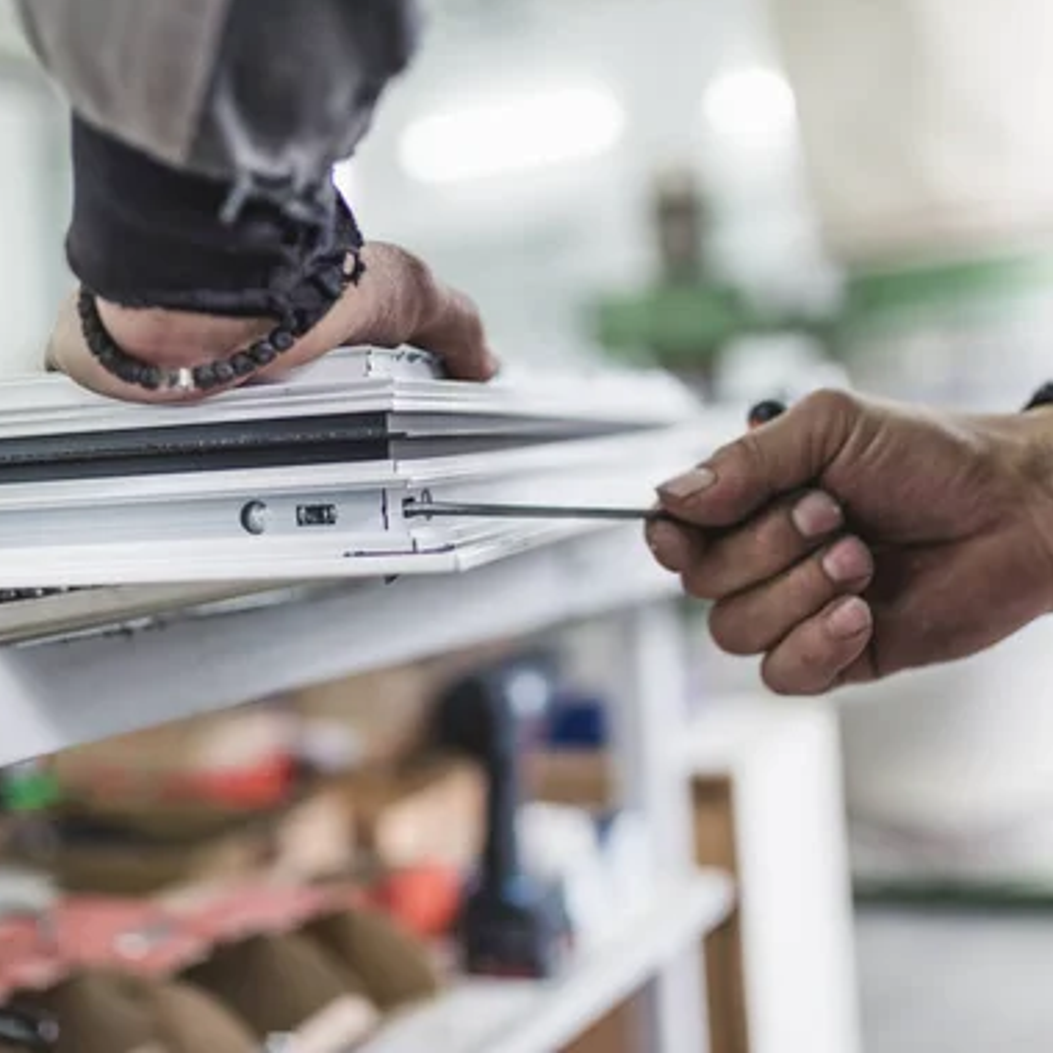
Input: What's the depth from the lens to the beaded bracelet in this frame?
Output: 619 mm.
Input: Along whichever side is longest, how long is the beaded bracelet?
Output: 72 mm.
